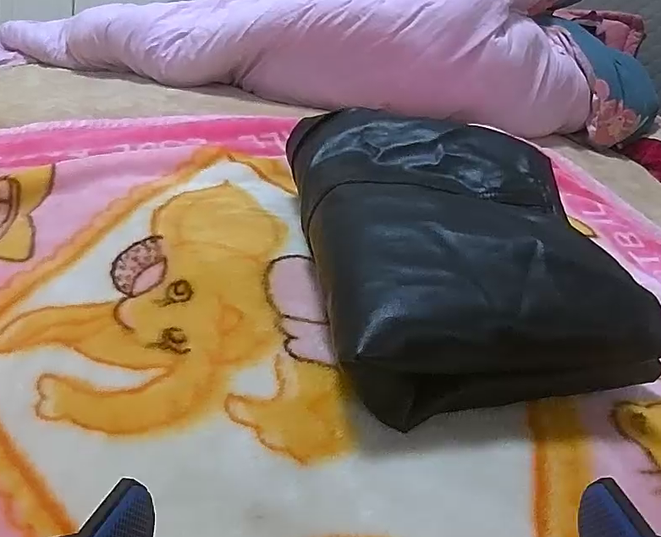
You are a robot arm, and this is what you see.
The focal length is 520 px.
Q1. Which one's nearer, pixel (487, 157) or pixel (404, 87)?
A1. Pixel (487, 157).

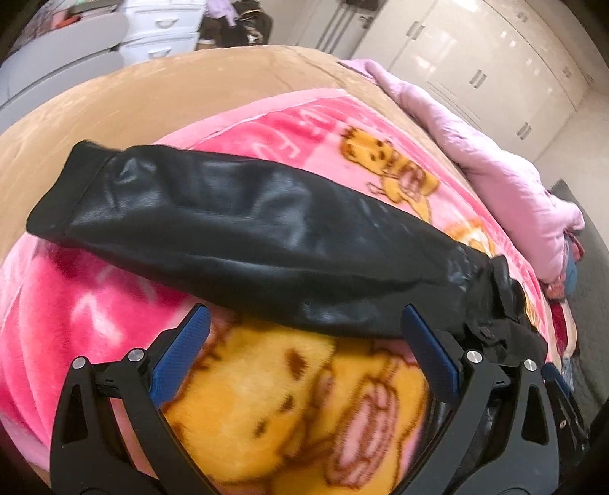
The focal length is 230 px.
Q2. Which one's nearer, pixel (359, 226) or pixel (278, 325)?
A2. Pixel (278, 325).

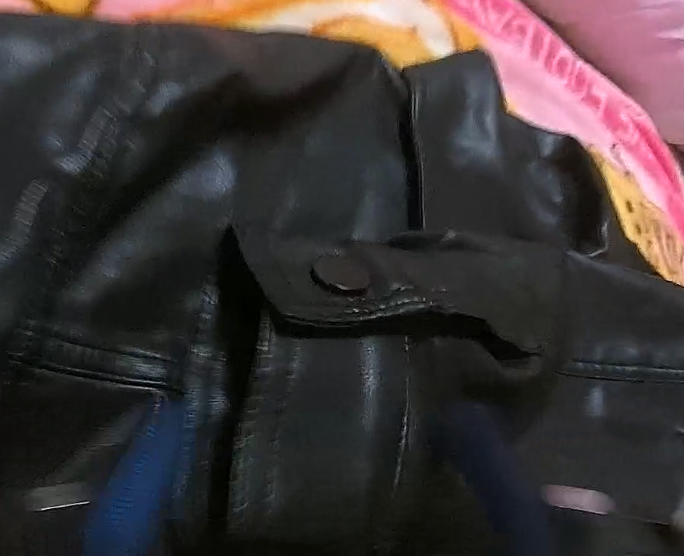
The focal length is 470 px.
Q3. Which one's nearer, pixel (455, 87) or pixel (126, 175)?
A3. Pixel (126, 175).

